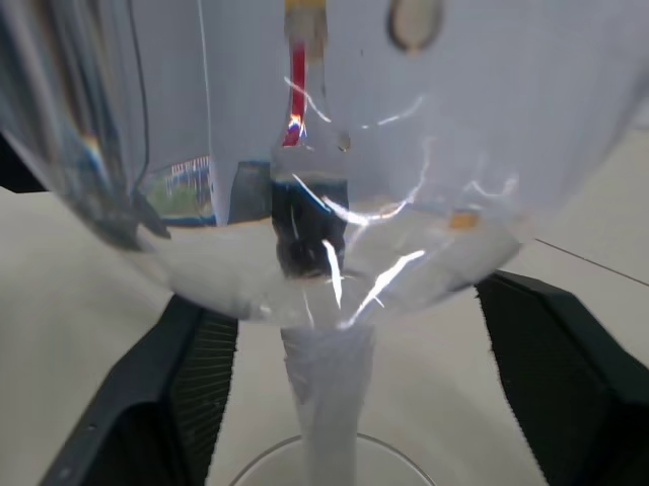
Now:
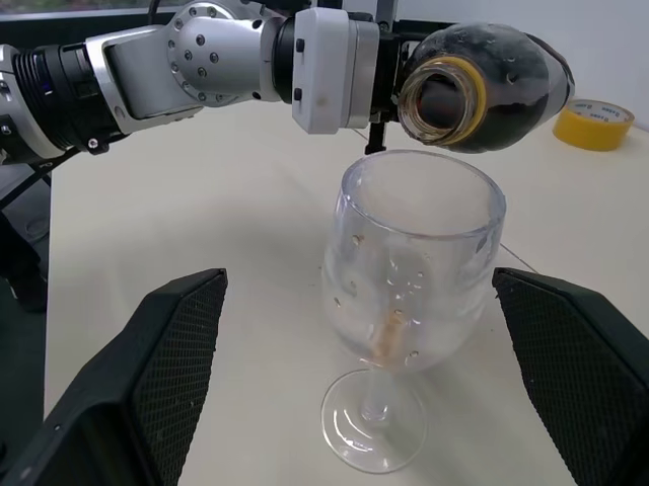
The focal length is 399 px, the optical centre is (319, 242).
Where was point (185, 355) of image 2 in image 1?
on the gripper
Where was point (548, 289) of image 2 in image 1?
on the gripper
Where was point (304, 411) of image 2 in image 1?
out of view
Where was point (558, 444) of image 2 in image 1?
on the gripper
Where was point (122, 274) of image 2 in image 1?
out of view
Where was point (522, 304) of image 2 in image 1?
on the gripper
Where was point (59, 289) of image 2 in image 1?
out of view
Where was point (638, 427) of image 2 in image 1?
on the gripper
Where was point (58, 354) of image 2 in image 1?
out of view
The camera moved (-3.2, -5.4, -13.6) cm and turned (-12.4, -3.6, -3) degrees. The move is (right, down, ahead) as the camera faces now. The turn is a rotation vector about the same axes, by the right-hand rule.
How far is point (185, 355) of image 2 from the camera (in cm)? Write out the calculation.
Same point in image 1: it moves with the camera, so can't triangulate
Depth by eye ≈ 7.4 cm
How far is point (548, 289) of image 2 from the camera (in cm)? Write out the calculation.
Same point in image 1: it moves with the camera, so can't triangulate
Depth by eye ≈ 8.2 cm
